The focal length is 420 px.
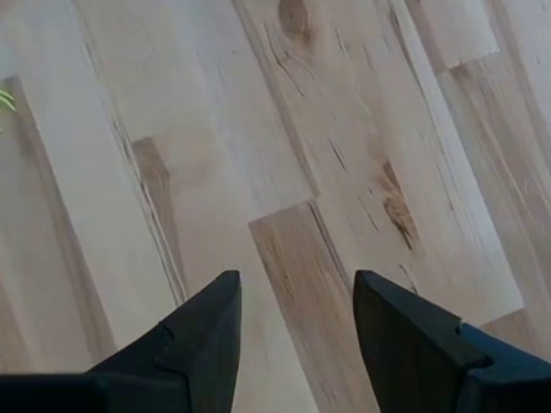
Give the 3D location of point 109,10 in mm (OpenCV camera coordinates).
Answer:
(-93, -109, 230)

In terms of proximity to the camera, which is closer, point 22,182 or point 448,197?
point 22,182

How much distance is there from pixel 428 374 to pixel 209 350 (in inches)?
1.42

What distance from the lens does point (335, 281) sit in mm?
230

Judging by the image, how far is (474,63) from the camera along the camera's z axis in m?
0.247

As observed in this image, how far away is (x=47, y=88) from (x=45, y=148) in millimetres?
33

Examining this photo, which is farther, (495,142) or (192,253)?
(495,142)

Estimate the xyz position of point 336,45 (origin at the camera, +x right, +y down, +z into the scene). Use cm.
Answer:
(3.5, -9.3, 24.0)

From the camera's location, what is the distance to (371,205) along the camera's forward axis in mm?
235

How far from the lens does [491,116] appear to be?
0.806ft

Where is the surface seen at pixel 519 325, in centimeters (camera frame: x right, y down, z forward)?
(14.1, 6.9, 23.8)

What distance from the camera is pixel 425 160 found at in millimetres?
240

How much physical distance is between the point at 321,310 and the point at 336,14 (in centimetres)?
16.9

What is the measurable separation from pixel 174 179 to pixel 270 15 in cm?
10.8

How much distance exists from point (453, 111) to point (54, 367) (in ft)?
0.865

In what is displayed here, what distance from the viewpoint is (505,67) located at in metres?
0.249

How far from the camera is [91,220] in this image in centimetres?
22.1

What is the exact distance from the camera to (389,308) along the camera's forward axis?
0.082 metres

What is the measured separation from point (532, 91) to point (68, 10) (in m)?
0.272

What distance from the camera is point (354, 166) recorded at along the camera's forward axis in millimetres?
236
